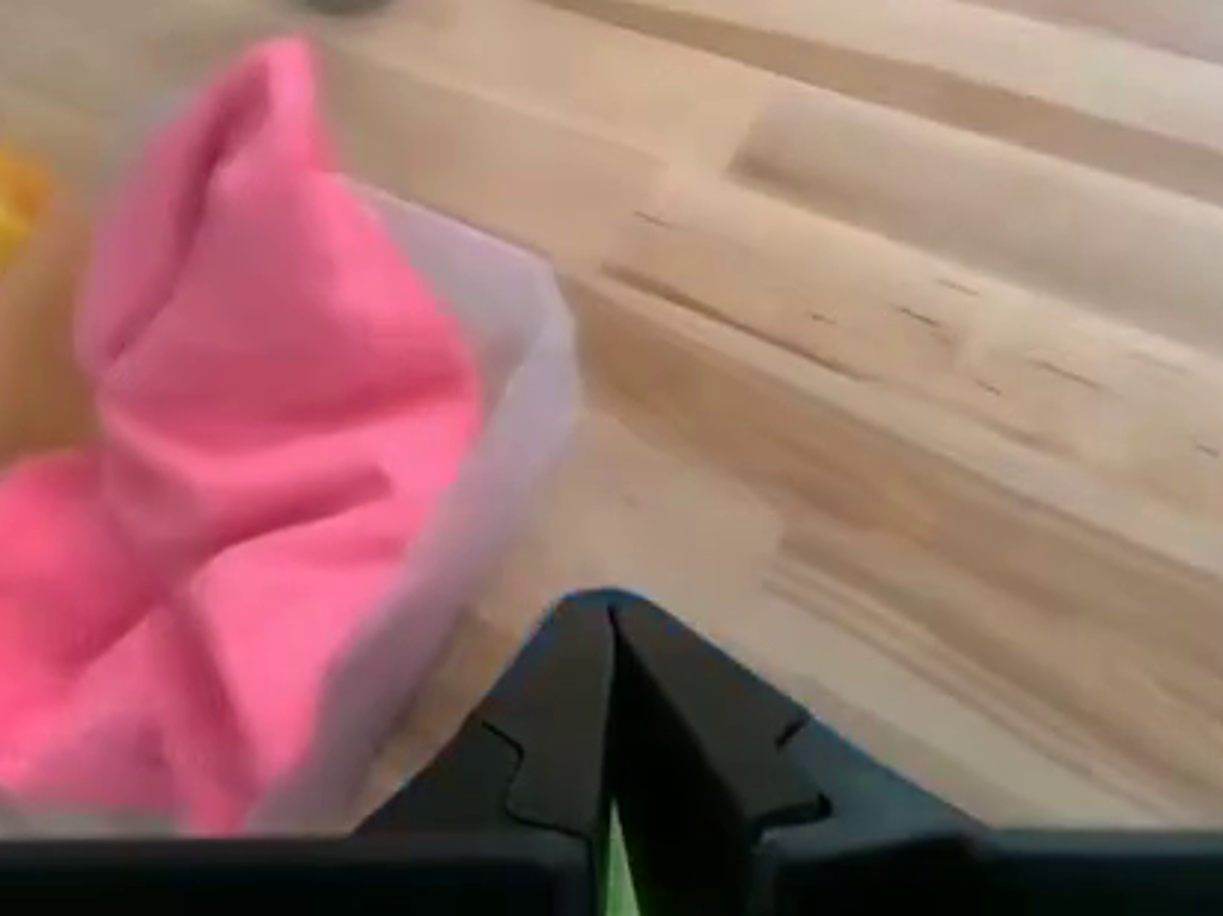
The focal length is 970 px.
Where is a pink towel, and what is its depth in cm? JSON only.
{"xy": [144, 593], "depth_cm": 30.8}
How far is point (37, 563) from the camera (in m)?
0.320
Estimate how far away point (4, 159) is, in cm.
35.0
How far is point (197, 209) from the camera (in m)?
0.267
